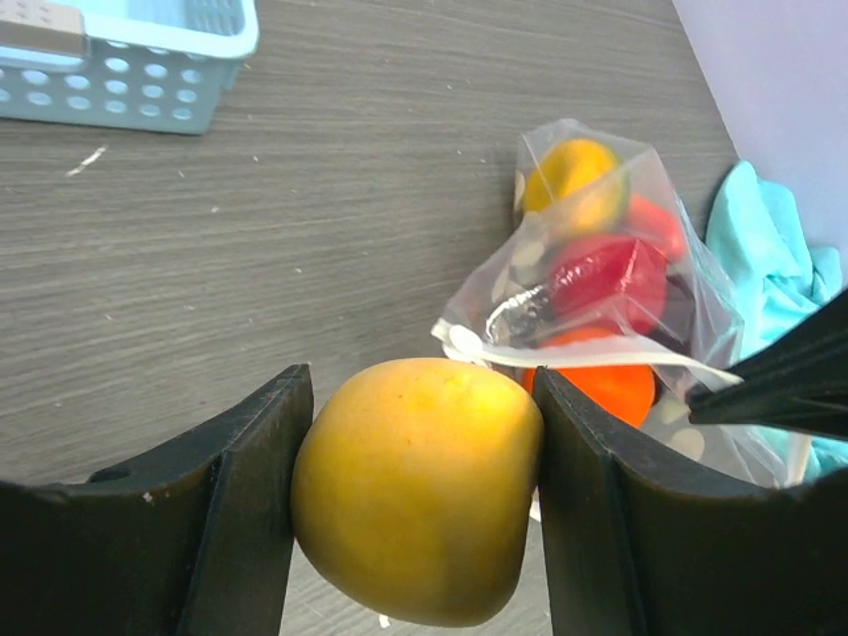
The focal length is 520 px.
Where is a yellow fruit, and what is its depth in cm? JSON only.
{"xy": [416, 467], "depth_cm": 10.4}
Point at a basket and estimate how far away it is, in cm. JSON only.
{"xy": [146, 65], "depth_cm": 21.6}
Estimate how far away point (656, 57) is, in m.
0.590
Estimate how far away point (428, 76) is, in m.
0.390
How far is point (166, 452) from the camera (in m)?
0.086
